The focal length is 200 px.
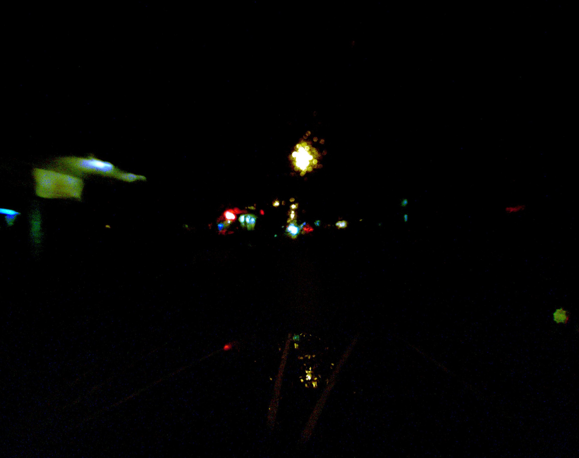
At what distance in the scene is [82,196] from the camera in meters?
7.01

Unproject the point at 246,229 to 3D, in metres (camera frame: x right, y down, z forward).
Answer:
(-6.92, -0.34, 31.49)

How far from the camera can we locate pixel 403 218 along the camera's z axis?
689 inches

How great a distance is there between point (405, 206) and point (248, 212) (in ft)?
56.0

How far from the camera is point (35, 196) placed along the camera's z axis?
576 cm

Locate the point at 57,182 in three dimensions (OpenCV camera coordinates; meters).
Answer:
(-7.22, -1.50, 6.31)

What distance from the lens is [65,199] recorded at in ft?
21.4

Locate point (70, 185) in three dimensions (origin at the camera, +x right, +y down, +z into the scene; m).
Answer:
(-7.22, -1.49, 6.68)

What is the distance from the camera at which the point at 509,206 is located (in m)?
8.98

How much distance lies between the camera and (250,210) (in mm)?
30079

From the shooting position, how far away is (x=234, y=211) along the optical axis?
22.4m

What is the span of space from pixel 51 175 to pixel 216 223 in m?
13.0

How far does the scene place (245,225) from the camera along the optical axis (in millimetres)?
31311

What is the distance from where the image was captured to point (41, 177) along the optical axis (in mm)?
5902
